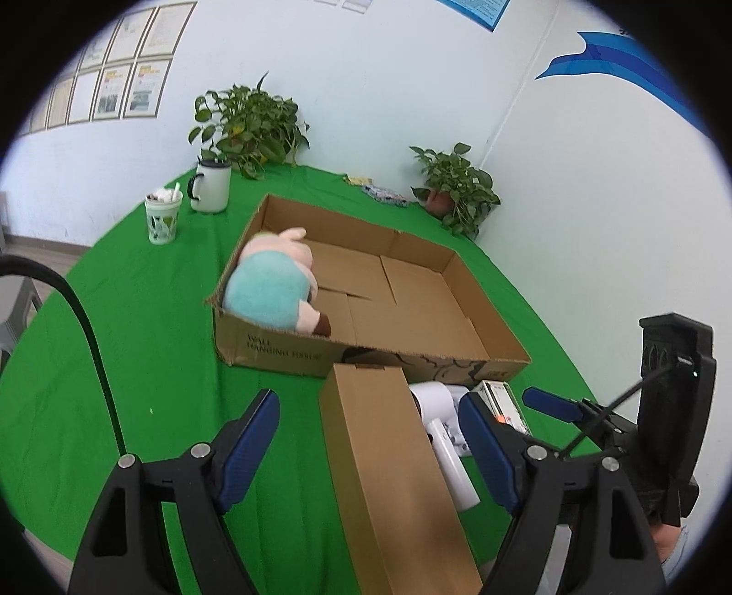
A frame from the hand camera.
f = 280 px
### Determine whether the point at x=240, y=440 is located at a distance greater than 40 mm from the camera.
yes

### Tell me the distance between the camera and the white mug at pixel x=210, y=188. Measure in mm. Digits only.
446

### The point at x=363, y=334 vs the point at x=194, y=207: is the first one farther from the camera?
no

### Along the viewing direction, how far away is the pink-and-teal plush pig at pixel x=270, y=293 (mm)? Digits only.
236

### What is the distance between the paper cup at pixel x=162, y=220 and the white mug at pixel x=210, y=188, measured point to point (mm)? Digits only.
154

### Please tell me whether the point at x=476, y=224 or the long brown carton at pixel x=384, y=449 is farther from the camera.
point at x=476, y=224

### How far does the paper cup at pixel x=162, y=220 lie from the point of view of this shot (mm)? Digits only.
331

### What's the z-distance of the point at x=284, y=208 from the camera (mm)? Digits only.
476

